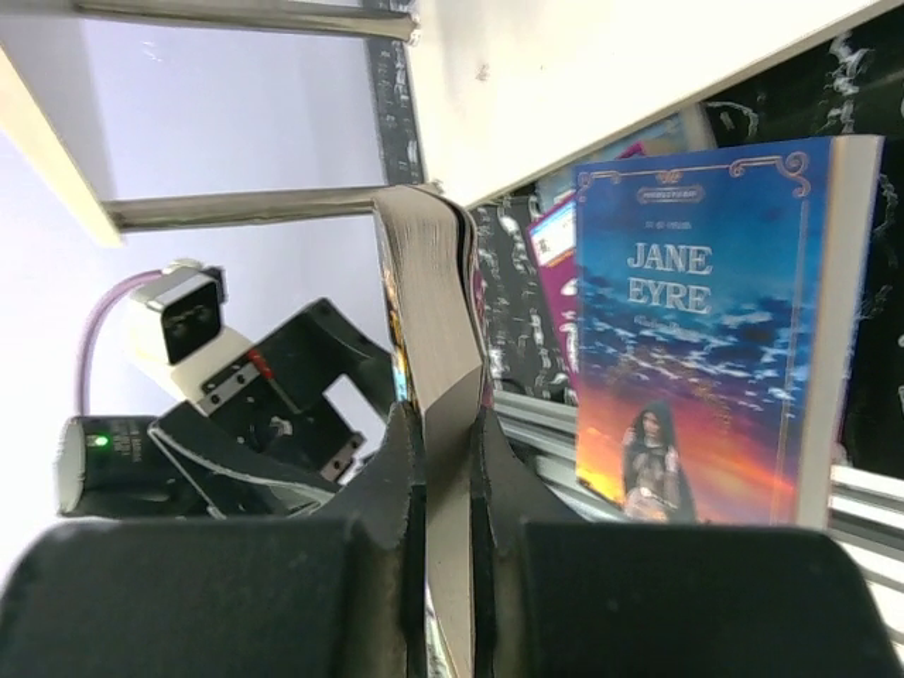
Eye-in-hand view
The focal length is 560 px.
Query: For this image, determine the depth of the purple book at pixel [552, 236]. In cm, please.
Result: About 39.6 centimeters.
